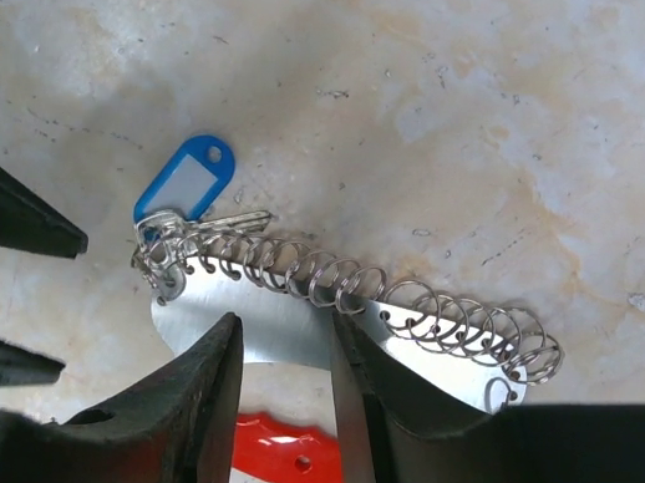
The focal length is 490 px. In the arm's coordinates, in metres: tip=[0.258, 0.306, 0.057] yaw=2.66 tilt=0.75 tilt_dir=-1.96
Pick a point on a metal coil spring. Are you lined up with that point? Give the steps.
Metal coil spring: at (330, 280)
Where the gripper would land if it went straight down: (300, 293)
Gap right in the picture ≈ 0.012 m
Gap up in the picture ≈ 0.005 m
Picture right, in the arm's axes = (cos(yaw), sin(yaw)) = (cos(2.66), sin(2.66)) = (-0.886, 0.463)
Picture up, in the arm's axes = (-sin(yaw), cos(yaw)) = (-0.463, -0.886)
Move = gap right × picture right + gap up × picture up = 0.012 × (-0.886, 0.463) + 0.005 × (-0.463, -0.886) = (-0.013, 0.001) m
New position = tip + move = (0.258, 0.306) + (-0.013, 0.001) = (0.245, 0.307) m
Distance to move = √((-0.013)² + 0.001²) = 0.013 m
Lined up (within 0.02 m)? 0.013 < 0.02, so yes
